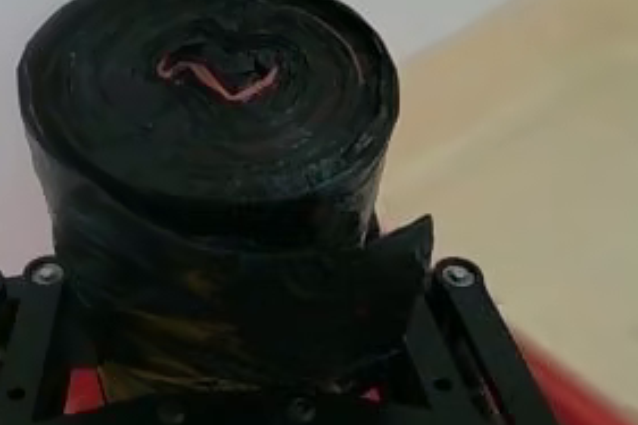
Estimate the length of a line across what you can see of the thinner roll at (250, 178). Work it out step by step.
Actual size ≈ 5.2 cm
Edges: (53, 223), (383, 149)
Size in pixels = √((383 − 53)² + (223 − 149)²) = 338 px
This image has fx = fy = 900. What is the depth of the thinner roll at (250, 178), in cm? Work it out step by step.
Distance from the camera = focal length × actual size / size in pixels = 900 × 5.2 / 338 = 13.8 cm
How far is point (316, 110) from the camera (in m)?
0.129
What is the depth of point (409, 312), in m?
0.143
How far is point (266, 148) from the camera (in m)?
0.125
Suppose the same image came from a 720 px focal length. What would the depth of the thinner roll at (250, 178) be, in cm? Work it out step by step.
Distance from the camera = focal length × actual size / size in pixels = 720 × 5.2 / 338 = 11.1 cm
